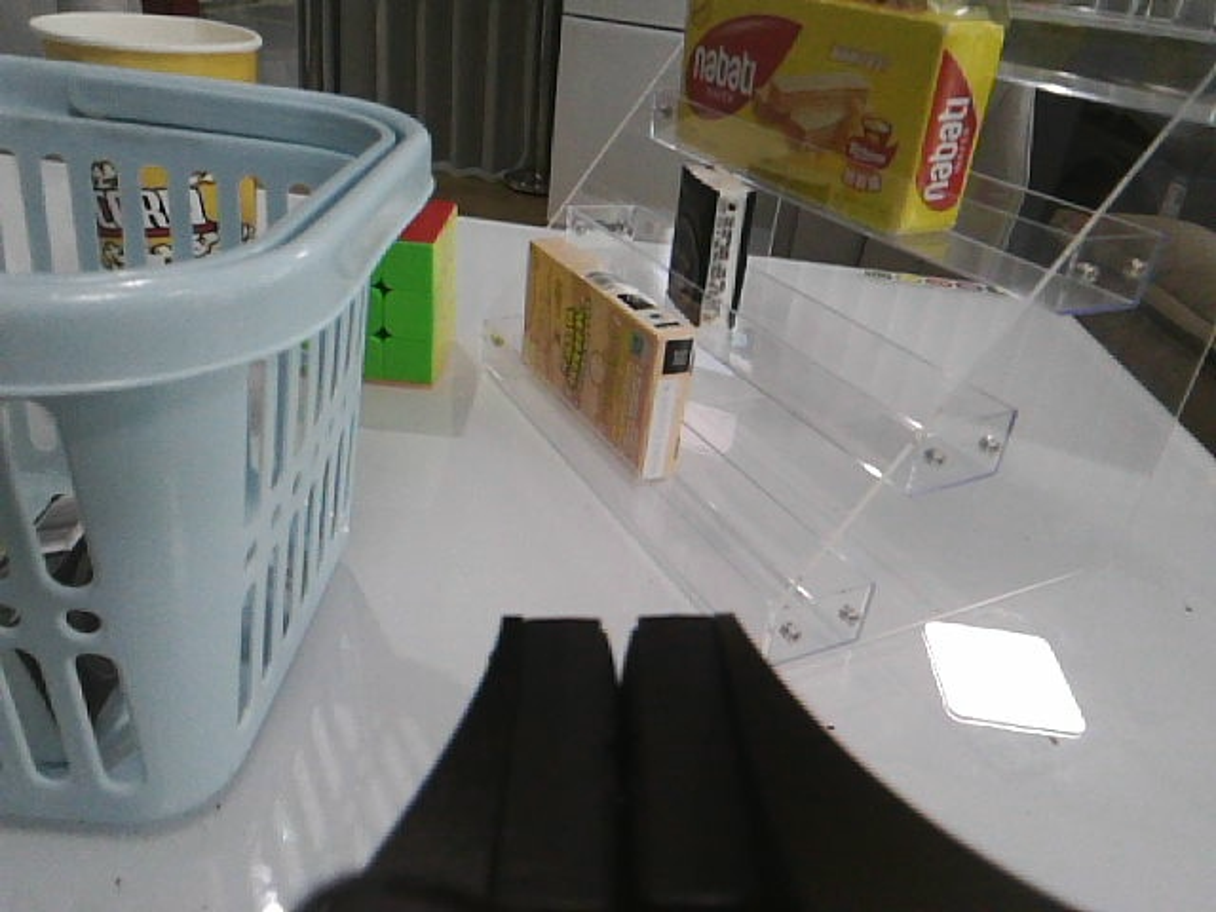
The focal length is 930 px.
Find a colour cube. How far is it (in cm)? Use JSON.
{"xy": [415, 293], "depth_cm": 53.9}
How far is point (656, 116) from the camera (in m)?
0.579
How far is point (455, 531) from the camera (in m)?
0.444
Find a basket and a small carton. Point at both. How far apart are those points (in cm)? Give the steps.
Basket: at (173, 380), depth ≈ 18.6 cm
Small carton: at (605, 350), depth ≈ 49.9 cm
Gap in the image plane ≈ 9.3 cm
Depth gap = 49.9 − 18.6 = 31.3 cm
Straight-line distance = √(gap in the image plane² + depth gap²) = √(9.3² + 31.3²) = 32.7 cm
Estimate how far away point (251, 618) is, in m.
0.281
